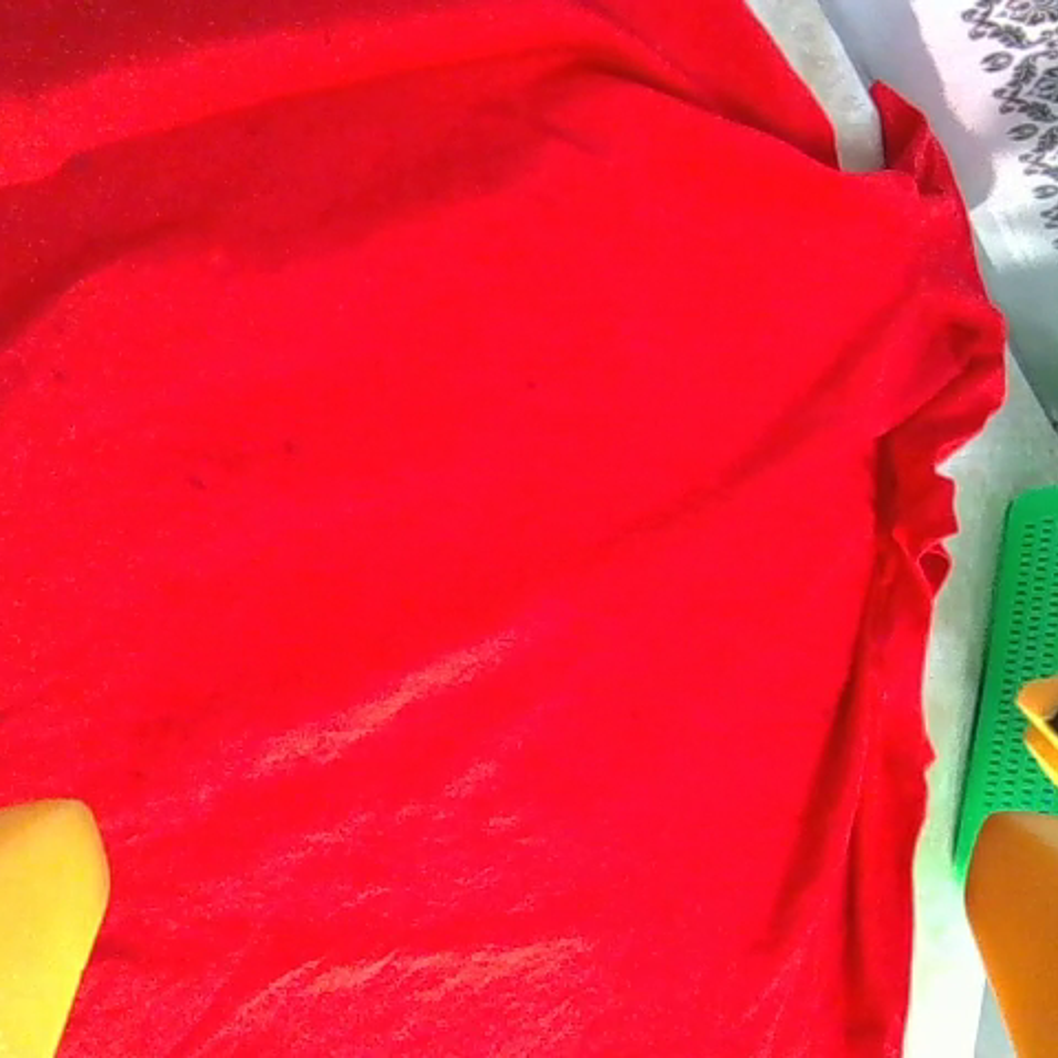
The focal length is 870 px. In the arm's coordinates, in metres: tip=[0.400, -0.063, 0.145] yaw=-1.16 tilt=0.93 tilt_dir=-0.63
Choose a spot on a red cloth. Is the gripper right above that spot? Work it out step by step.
Red cloth: at (411, 488)
Going straight down, the gripper lands at: (74, 686)
Gap right in the image ≈ 0.086 m
Gap up in the image ≈ 0.042 m
Image right, in the arm's axes = (cos(yaw), sin(yaw)) = (cos(-1.16), sin(-1.16)) = (0.399, -0.917)
Image up, in the arm's axes = (-sin(yaw), cos(yaw)) = (0.917, 0.399)
Move = gap right · image right + gap up · image up = 0.086 · (0.399, -0.917) + 0.042 · (0.917, 0.399) = (0.073, -0.062) m
New position = tip + move = (0.400, -0.063) + (0.073, -0.062) = (0.473, -0.125) m
Distance to move = √(0.073² + (-0.062)²) = 0.096 m
Lined up (within 0.02 m)? 0.096 ≥ 0.02, so no
